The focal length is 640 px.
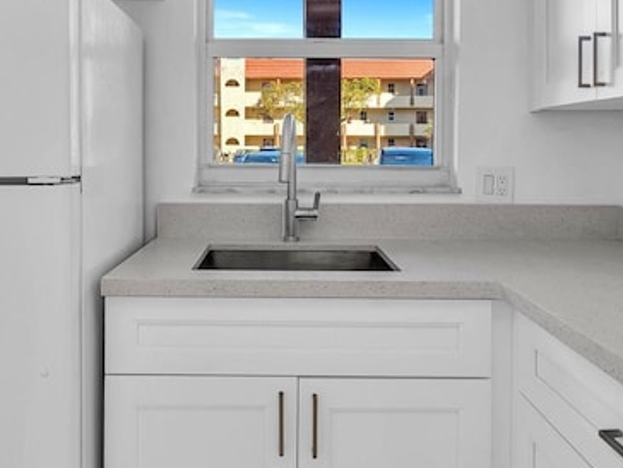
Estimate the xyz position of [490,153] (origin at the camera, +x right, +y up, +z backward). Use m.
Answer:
(0.61, 0.28, -2.20)

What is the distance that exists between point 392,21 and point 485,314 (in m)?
1.20

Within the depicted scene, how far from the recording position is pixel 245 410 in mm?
1536

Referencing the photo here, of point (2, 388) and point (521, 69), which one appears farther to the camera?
point (521, 69)

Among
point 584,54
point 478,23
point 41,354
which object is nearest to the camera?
point 41,354

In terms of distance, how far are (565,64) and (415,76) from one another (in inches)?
23.1

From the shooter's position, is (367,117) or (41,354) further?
(367,117)

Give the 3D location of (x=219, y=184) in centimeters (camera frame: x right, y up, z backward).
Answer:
(-33, 18, -225)

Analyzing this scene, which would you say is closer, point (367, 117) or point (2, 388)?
point (2, 388)

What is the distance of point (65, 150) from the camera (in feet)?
4.35

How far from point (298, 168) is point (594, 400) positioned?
4.45 ft

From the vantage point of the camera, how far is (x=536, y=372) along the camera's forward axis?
4.59 ft

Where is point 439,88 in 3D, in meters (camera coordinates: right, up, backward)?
(0.46, 0.53, -2.28)

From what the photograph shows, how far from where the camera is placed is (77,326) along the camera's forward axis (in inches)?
55.2

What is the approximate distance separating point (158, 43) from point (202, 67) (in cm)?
17

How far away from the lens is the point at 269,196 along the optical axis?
2.20 metres

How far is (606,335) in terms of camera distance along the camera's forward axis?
1.10 meters

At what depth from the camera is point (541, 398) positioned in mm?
1367

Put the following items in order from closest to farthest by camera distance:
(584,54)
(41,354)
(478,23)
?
(41,354), (584,54), (478,23)

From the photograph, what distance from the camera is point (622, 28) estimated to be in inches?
60.3

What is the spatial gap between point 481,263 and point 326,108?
86 cm

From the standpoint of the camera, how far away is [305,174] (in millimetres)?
2272

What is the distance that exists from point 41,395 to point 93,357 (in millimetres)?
157
